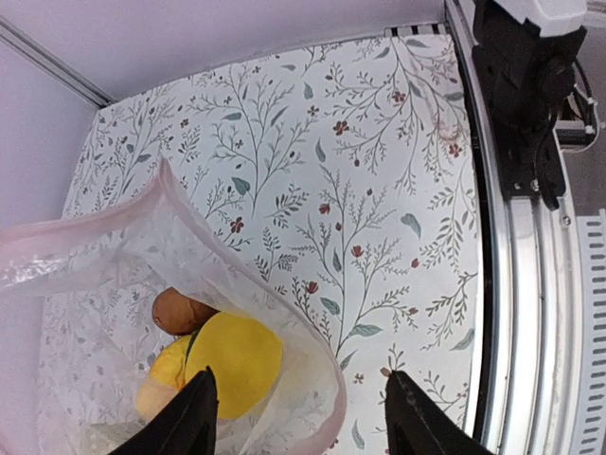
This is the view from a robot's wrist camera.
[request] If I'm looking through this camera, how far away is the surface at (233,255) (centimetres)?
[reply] It's about 35.5 centimetres away.
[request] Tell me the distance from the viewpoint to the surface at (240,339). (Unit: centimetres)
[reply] 21.8 centimetres, roughly.
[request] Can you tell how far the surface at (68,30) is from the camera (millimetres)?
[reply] 425 millimetres or so.
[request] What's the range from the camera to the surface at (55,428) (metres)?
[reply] 0.395 metres, roughly.
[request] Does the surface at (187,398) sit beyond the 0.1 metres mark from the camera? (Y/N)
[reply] N
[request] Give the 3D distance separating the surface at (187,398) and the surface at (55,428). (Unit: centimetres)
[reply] approx 63.0 centimetres
